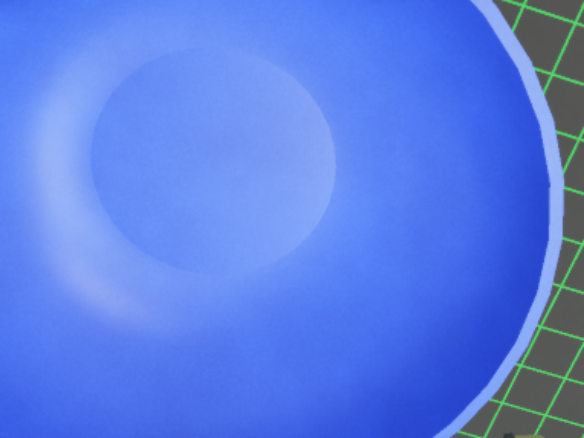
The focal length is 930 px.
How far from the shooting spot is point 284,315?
26.7 cm

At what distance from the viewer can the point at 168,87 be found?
0.792ft

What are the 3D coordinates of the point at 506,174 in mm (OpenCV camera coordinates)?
(51, -11, 223)

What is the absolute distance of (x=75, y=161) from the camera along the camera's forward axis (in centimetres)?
25.0

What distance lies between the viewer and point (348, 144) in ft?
0.812

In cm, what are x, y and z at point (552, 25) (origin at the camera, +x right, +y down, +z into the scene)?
(6.7, -5.0, 23.7)

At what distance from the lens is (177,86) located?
0.241m

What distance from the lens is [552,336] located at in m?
0.278

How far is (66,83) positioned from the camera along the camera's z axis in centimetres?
24.0

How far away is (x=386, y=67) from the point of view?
0.762 feet
